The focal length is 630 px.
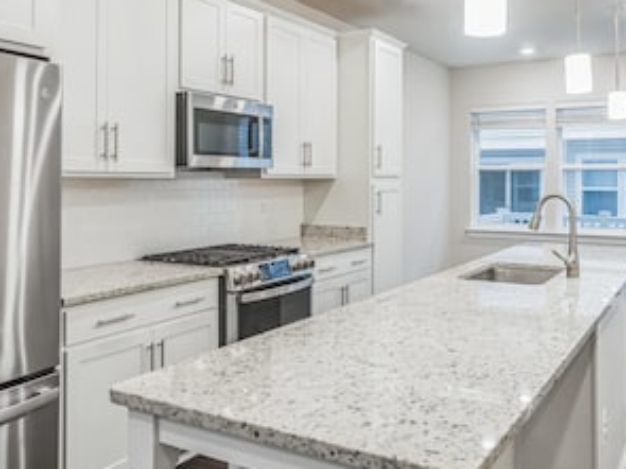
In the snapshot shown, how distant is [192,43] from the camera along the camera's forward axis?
3.38 m

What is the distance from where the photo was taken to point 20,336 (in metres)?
2.20

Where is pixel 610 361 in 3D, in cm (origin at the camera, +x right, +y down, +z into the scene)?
(121, 51, 252)

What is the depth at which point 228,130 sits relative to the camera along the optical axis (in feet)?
11.8

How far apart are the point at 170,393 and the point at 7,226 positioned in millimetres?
1070

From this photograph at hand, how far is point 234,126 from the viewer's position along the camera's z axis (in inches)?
143

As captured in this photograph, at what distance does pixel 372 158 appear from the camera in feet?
15.3

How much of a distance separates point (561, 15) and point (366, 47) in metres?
1.61

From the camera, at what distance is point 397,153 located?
16.6ft

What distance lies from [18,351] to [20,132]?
0.74 meters

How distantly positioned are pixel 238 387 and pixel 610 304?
151 cm

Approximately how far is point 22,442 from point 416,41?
477cm

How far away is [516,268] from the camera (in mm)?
3105

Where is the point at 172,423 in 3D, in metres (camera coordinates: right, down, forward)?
(-0.29, 0.40, 1.39)

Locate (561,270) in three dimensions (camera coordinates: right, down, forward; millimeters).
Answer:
(1229, 171, 3045)

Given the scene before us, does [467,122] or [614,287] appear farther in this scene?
[467,122]

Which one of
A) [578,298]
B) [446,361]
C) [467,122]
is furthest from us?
[467,122]

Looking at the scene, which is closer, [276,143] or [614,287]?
[614,287]

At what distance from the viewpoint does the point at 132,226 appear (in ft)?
11.5

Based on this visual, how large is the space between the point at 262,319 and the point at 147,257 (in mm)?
740

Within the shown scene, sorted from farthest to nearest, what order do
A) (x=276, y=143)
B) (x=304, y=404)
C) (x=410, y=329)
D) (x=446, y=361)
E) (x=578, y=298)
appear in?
(x=276, y=143) → (x=578, y=298) → (x=410, y=329) → (x=446, y=361) → (x=304, y=404)

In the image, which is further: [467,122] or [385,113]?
[467,122]

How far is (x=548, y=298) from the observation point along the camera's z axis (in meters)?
2.35
